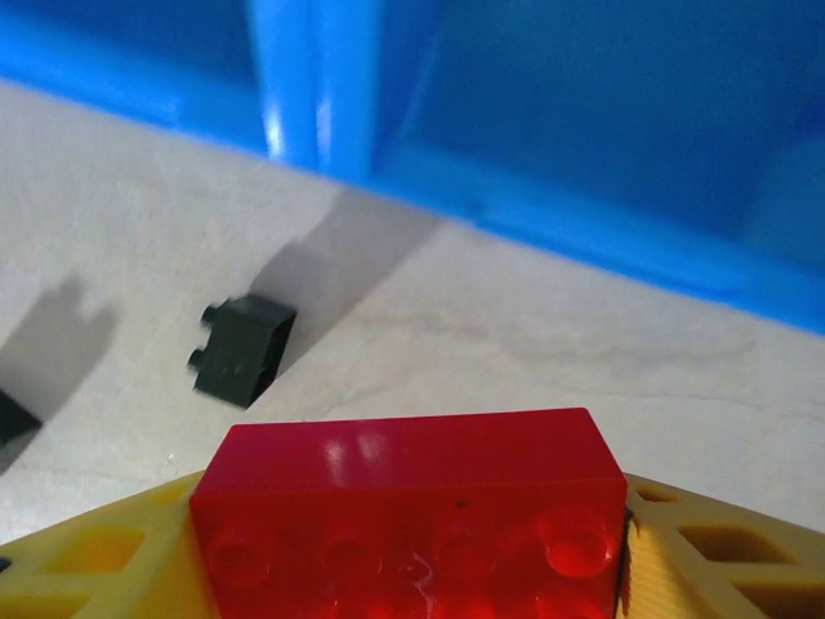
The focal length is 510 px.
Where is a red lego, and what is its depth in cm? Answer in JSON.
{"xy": [480, 516], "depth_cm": 7.2}
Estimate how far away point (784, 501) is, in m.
0.20
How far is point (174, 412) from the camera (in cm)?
20.2
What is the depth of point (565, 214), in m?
0.13
